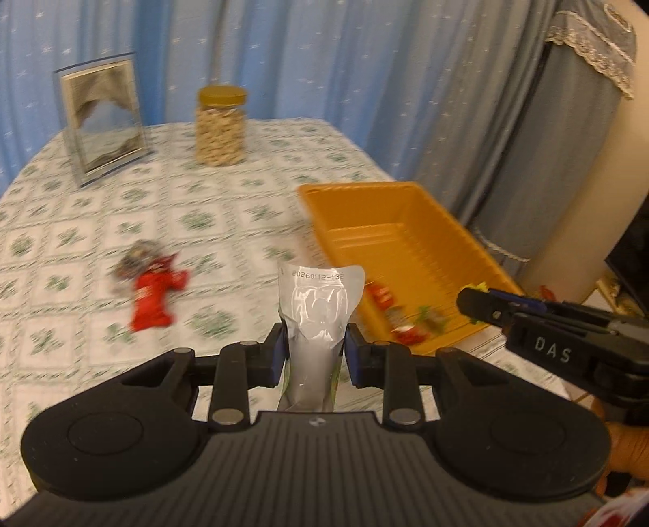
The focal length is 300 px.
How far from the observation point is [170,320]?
0.284 metres

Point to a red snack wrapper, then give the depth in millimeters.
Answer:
(157, 299), 277 millimeters

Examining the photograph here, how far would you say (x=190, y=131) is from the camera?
2.124 ft

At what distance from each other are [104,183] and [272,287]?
37.8 centimetres

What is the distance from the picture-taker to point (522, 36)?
30.71 inches

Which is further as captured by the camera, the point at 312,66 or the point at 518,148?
the point at 518,148

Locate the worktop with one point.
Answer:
[203,203]

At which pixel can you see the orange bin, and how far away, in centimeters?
[405,227], 48.7 centimeters

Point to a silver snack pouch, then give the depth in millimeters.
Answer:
[319,311], 147 millimeters

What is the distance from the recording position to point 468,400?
6.1 cm

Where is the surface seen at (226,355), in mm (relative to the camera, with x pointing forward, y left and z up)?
(91, 29, -32)

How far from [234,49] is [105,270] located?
2.089ft

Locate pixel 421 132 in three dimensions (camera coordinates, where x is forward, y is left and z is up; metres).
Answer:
(1.114, -0.429, 0.506)

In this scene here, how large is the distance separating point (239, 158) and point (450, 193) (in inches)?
43.23

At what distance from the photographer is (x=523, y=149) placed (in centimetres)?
99.6

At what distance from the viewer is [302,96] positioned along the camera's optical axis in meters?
0.795

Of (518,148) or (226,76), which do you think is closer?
(226,76)

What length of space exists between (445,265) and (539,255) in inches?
54.42

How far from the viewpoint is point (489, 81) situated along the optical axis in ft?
3.105

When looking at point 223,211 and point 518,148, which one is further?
point 518,148

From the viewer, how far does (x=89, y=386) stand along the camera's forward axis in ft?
0.691
